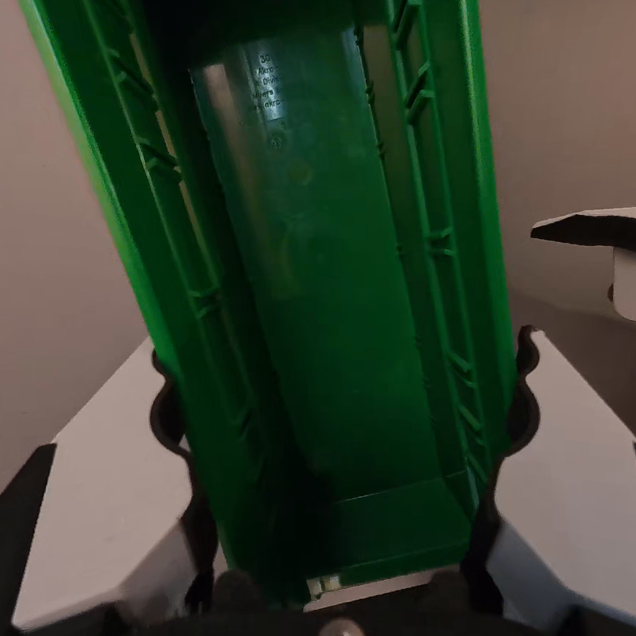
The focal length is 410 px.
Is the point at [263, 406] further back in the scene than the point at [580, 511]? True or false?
true
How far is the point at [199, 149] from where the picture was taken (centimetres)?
17.6 cm
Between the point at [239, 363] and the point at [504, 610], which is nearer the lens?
the point at [504, 610]
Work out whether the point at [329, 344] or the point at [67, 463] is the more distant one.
the point at [329, 344]
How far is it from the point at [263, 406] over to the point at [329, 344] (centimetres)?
4.6 cm
